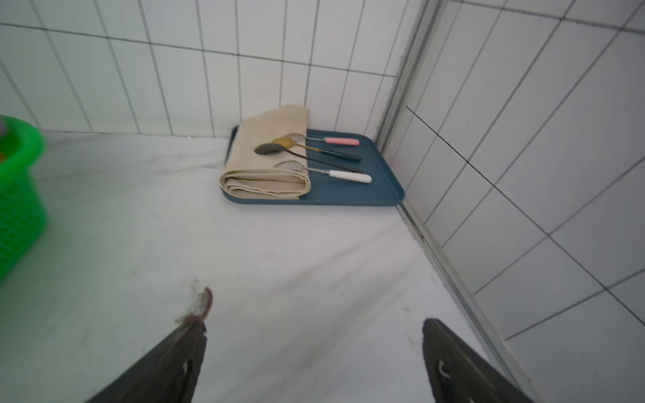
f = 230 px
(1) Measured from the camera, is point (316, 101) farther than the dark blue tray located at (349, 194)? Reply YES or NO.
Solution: YES
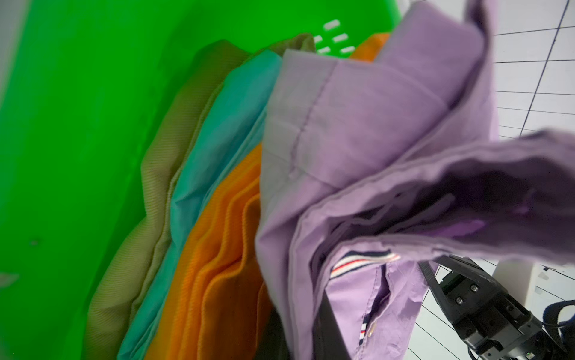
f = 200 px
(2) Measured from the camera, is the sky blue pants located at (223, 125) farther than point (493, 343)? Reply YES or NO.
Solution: NO
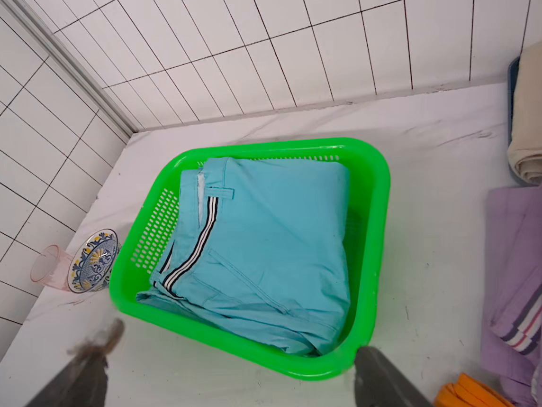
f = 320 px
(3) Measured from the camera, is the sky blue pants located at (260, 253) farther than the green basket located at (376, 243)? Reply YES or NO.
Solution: YES
